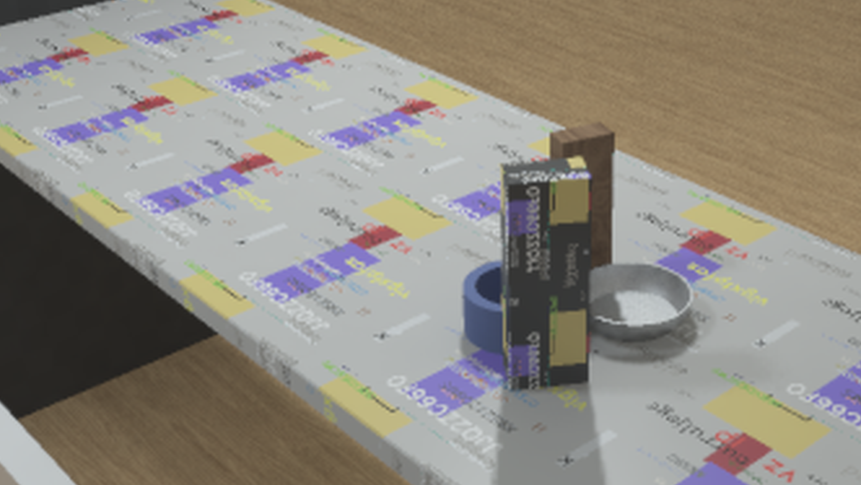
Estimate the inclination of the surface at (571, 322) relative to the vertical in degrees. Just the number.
0
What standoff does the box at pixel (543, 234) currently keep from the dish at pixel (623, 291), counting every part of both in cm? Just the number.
2.7
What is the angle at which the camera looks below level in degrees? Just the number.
29
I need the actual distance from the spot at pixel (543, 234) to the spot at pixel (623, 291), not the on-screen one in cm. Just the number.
23.9
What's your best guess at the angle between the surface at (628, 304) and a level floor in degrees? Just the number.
1
